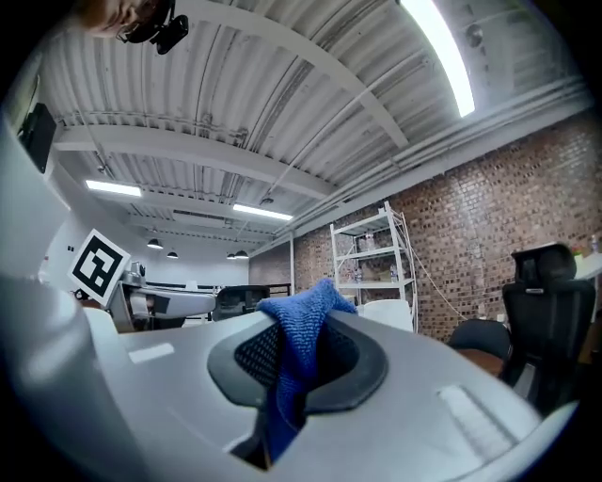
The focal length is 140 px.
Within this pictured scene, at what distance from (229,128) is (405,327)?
228.9 centimetres

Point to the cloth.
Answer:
(298,343)

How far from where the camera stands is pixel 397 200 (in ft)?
6.560

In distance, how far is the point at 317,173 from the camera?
248.2 centimetres

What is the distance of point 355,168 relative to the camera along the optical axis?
2297 mm

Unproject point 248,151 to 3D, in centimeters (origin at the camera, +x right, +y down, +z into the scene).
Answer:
(-76.9, -125.2, 181.5)

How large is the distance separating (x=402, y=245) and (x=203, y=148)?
2.847 metres

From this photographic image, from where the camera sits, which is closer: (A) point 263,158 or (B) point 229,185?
(A) point 263,158

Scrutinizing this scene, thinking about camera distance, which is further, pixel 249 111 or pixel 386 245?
pixel 386 245

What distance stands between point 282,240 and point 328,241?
6.541 ft

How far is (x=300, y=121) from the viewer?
1.455m

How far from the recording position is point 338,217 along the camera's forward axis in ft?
10.015

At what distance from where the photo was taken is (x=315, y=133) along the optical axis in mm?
1626

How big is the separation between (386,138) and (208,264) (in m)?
5.829

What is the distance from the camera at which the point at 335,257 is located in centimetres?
215.4

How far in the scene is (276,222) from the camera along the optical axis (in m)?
4.033

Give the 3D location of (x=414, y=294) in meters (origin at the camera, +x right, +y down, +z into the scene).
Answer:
(1.572, 0.798, 1.596)

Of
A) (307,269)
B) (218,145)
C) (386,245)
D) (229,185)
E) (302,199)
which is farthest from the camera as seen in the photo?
(307,269)
